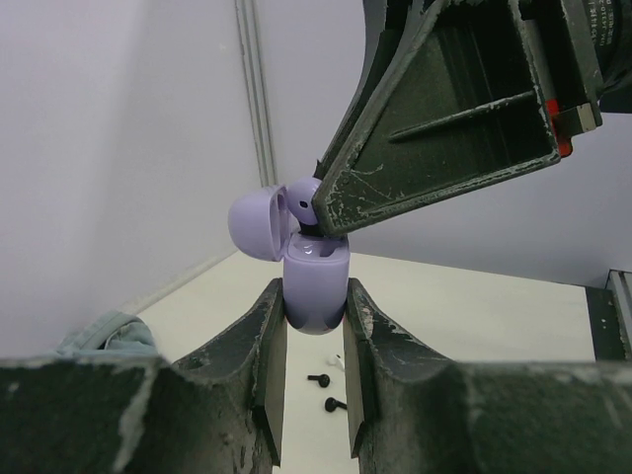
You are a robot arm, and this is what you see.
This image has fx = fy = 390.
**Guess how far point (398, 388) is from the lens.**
2.0 in.

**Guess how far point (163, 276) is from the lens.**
29.4 in.

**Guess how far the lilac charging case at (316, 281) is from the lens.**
4.3 in.

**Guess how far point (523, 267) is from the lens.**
30.1 in.

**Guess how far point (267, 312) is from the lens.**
4.2 in.

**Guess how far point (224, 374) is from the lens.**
2.6 in.

